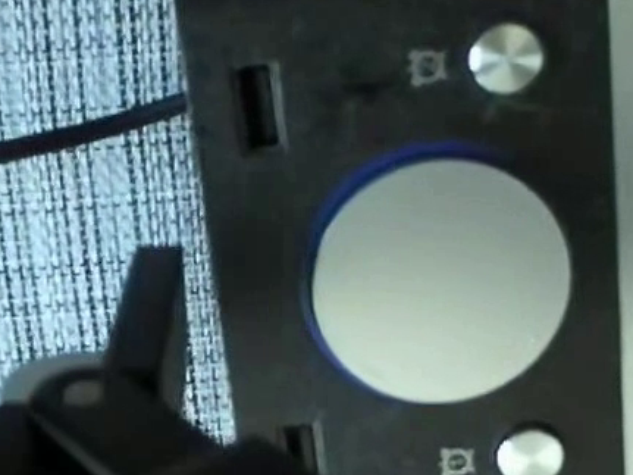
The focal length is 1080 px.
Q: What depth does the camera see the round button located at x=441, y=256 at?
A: 15.3 centimetres
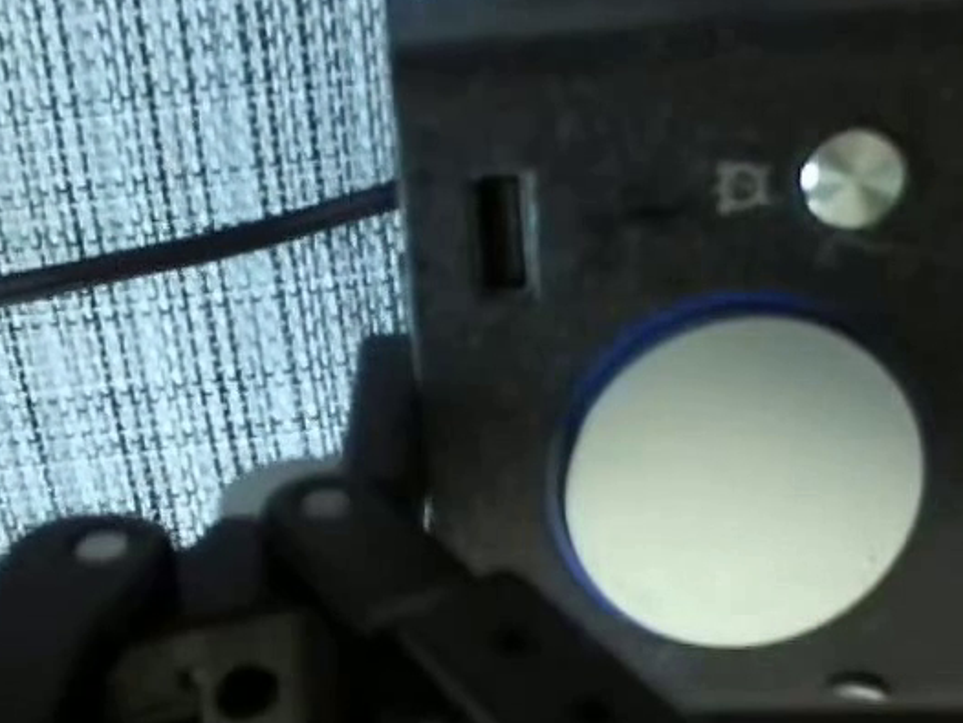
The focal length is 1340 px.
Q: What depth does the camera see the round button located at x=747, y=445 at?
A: 13.7 centimetres
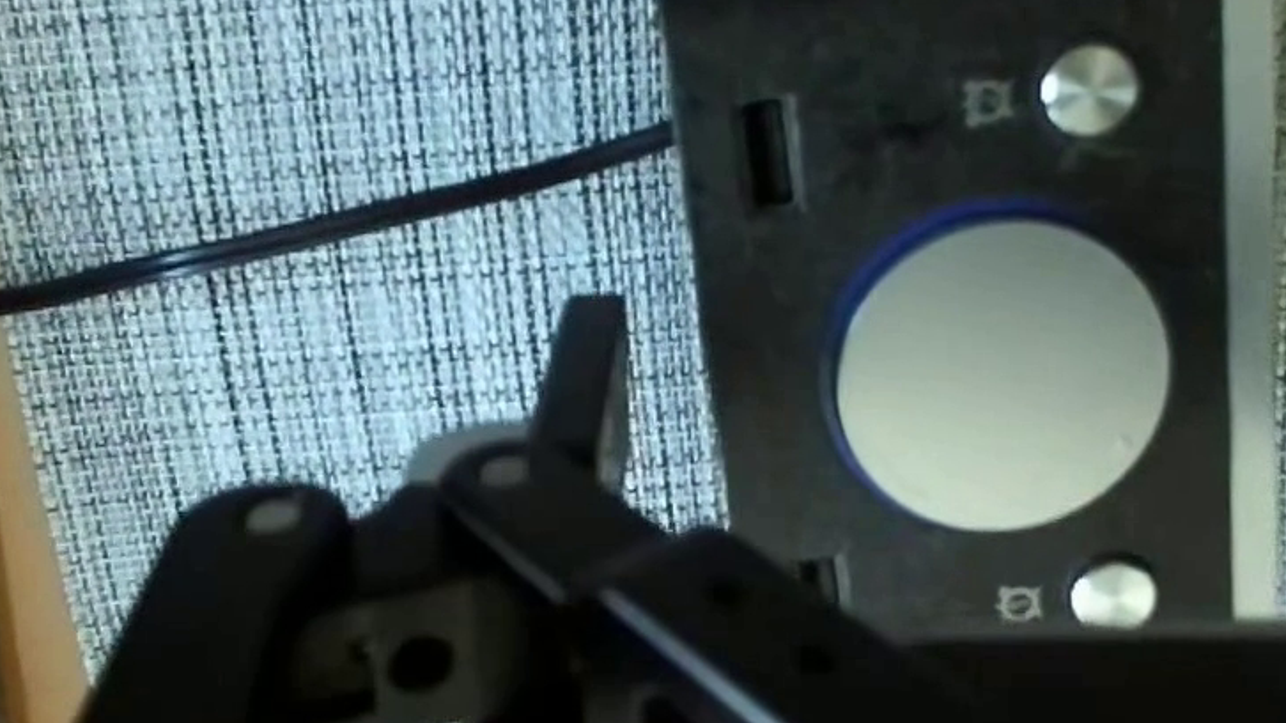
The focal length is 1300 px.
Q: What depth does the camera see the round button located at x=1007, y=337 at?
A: 14.3 centimetres
